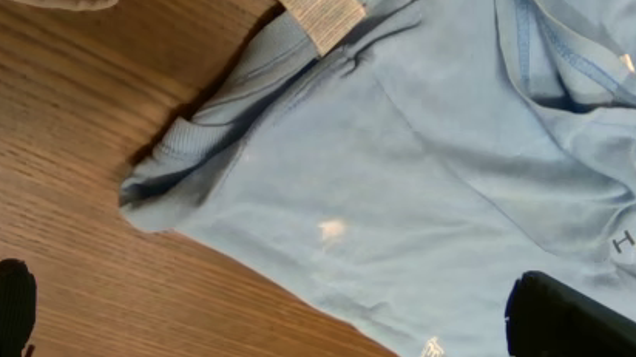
**Question:** do i go right to grab the blue cloth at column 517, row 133? Yes or no?
**Answer:** Yes

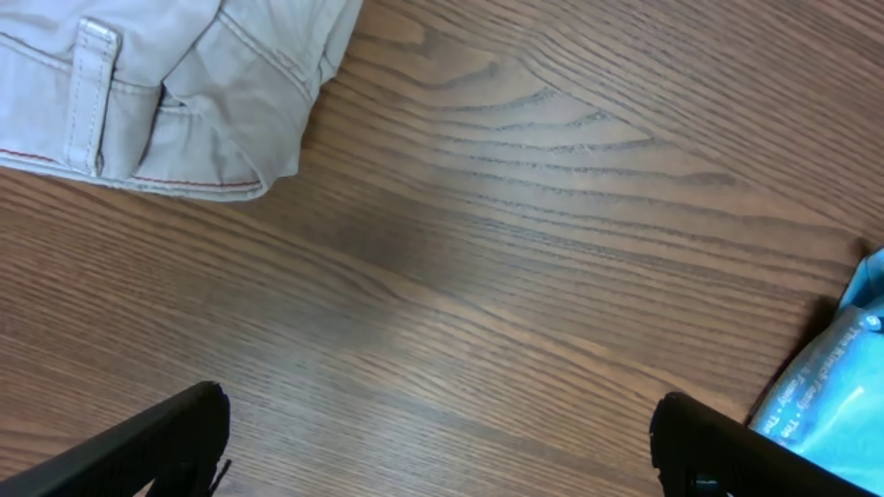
**Question:** do i go right to grab the blue cloth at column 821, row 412? Yes or no?
**Answer:** Yes

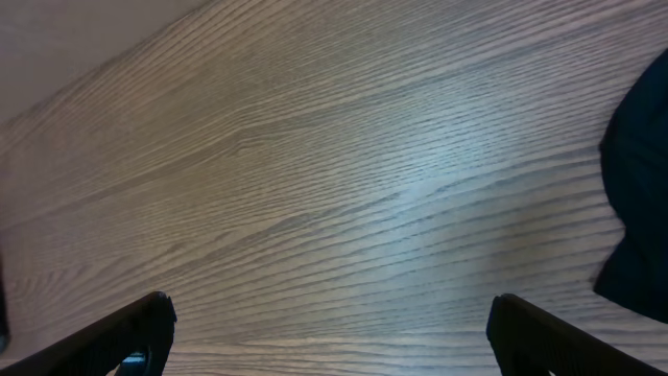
**Question:** do i go right to grab the black garment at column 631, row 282? Yes or no?
**Answer:** Yes

